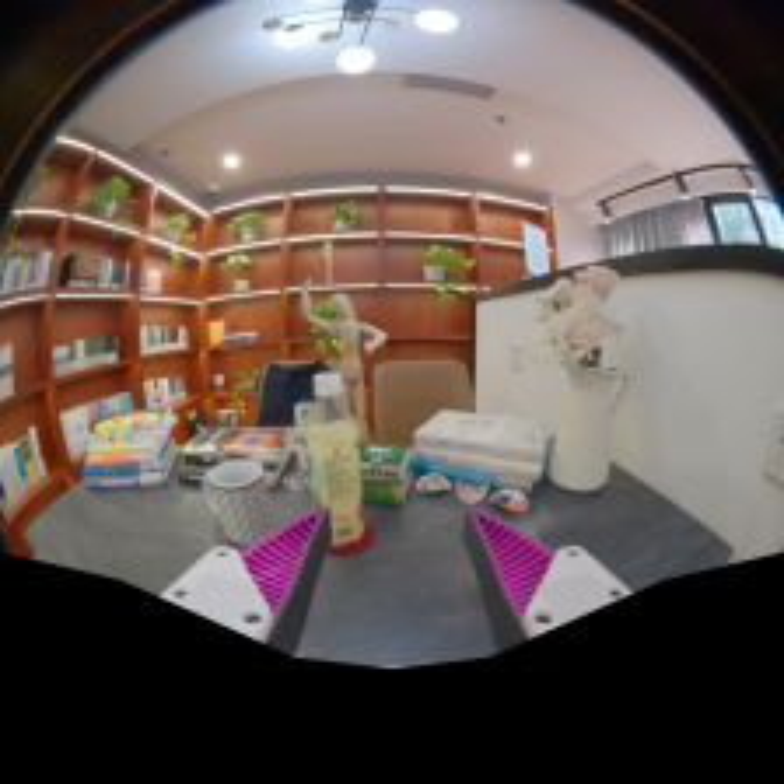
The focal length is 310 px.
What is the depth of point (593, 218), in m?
2.060
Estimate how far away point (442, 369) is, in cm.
118.2
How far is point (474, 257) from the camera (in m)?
2.281
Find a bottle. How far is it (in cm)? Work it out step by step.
Location: (330, 432)
Endpoints: (314, 465), (359, 458)
Apparent span = sqrt((359 - 314)^2 + (465 - 458)^2) = 46 px
True span: about 5.1 cm
Distance from the camera = focal length * true span / apparent span = 310 * 5.1 / 46 = 34.4 cm
